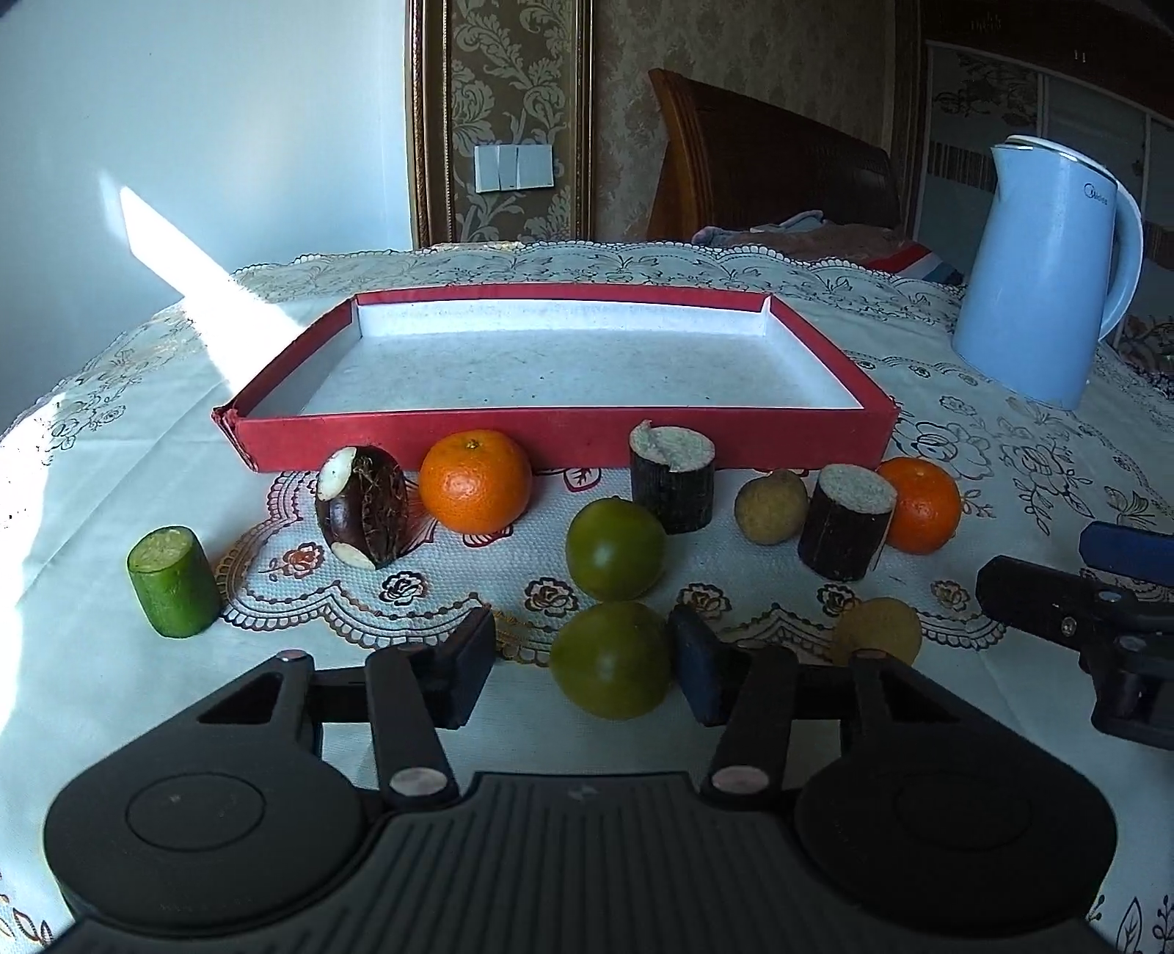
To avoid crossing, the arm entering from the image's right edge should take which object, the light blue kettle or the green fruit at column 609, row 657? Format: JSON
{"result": "the light blue kettle"}
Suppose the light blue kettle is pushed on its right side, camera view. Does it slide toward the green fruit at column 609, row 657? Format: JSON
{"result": "yes"}
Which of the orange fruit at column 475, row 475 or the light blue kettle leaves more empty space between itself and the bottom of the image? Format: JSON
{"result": "the light blue kettle"}
